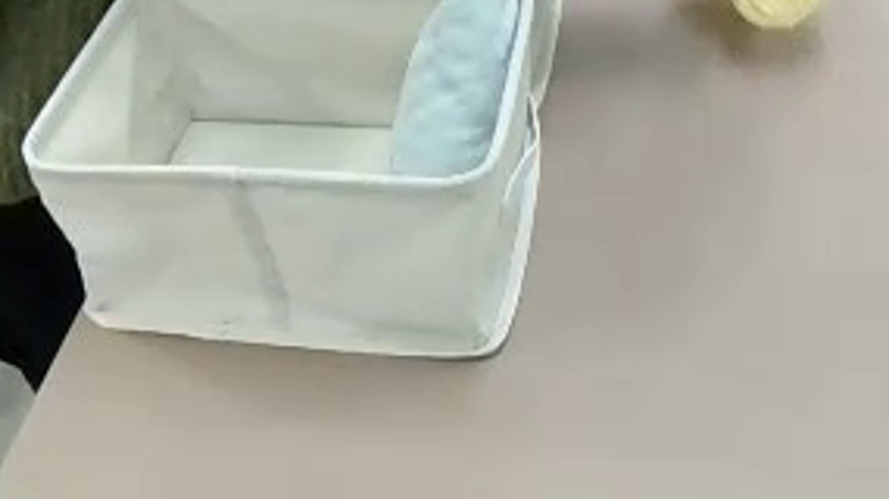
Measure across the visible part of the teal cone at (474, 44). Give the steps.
Real size: about 5.0 cm
Opposite edges: (423, 31), (505, 52)
Apparent size = sqrt((505 - 423)^2 + (52 - 31)^2) = 85 px
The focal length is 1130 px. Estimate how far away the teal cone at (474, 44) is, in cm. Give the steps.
Distance = focal length * real size / apparent size = 1130 * 5.0 / 85 = 66.5 cm
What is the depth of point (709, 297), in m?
0.690
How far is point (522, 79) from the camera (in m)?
0.658
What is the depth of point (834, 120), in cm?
79.0
